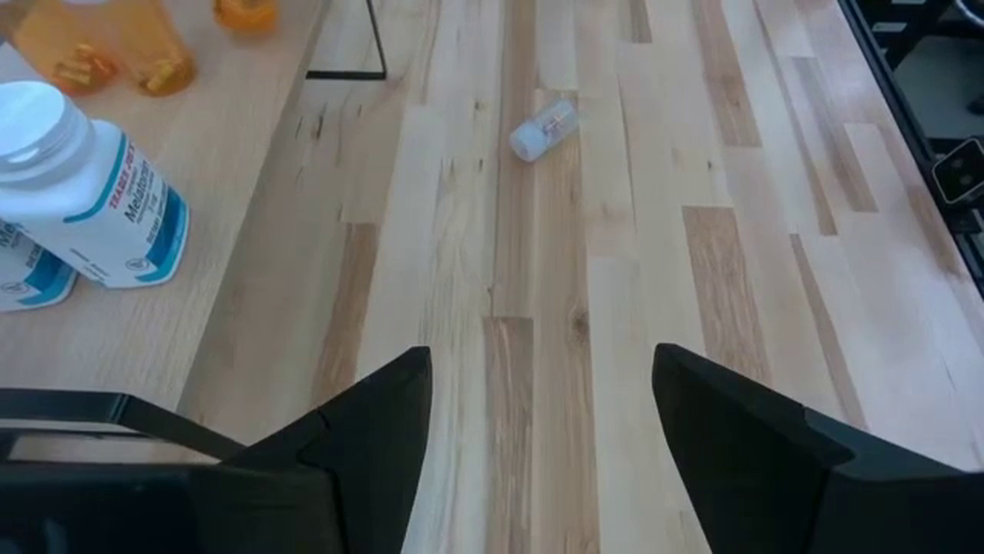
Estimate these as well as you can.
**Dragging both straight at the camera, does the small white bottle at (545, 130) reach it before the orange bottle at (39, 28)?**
No

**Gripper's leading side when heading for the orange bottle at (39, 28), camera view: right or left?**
Left

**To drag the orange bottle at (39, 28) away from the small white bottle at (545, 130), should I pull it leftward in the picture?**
Yes

